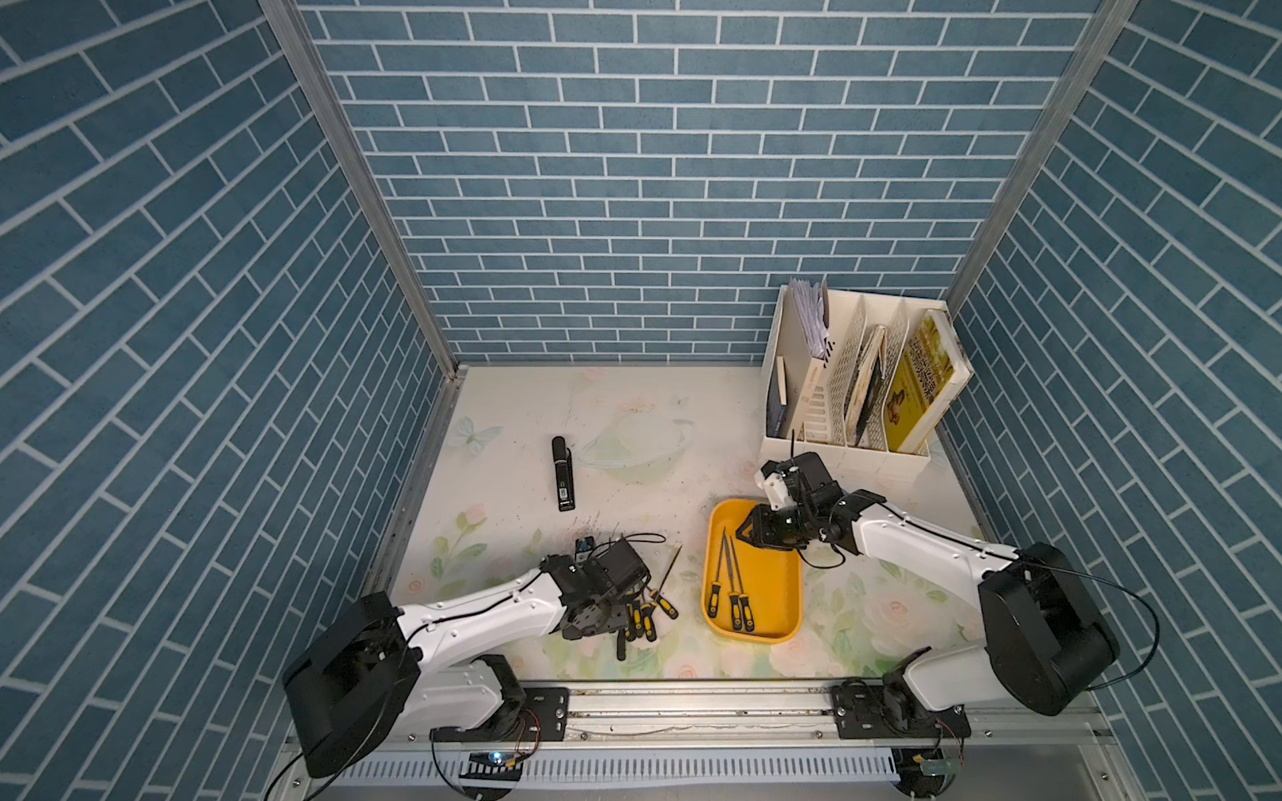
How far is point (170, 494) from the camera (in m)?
0.56
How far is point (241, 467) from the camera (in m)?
0.65
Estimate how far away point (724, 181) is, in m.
0.92
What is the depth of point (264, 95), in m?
0.69
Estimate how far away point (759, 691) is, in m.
0.79
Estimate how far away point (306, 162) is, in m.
0.78
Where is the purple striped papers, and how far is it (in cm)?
(810, 298), 93.6 cm
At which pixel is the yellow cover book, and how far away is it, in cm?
(936, 373), 90.1 cm
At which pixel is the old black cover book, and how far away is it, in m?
(861, 408), 1.035 m
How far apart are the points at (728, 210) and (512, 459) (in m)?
0.68
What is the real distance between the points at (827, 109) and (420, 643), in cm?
94.6
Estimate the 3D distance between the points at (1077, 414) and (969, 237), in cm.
42.7
